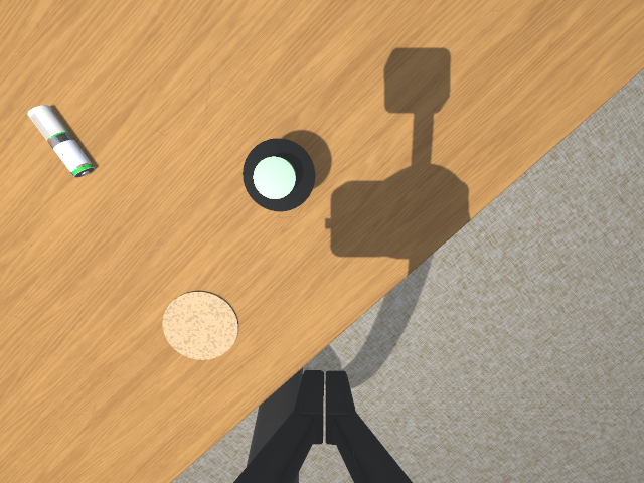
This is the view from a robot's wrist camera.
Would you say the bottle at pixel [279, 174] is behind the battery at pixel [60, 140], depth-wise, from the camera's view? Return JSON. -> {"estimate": false}
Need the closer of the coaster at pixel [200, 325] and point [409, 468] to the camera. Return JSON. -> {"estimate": "coaster at pixel [200, 325]"}
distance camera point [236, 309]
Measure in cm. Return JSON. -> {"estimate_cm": 40.8}
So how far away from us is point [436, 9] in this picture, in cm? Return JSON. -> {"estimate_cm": 34.2}
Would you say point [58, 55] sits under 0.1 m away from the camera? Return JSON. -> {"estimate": false}
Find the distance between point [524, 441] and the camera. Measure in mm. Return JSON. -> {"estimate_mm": 1315}
